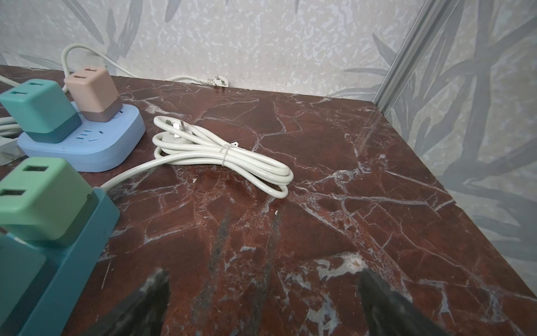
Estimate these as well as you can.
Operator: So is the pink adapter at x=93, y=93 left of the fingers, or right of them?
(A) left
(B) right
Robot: A
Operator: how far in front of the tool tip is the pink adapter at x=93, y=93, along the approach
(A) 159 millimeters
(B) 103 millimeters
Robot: A
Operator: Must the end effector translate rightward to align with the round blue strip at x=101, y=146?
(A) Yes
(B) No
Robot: B
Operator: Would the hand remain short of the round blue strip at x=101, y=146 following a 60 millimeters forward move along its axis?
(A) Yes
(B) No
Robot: A
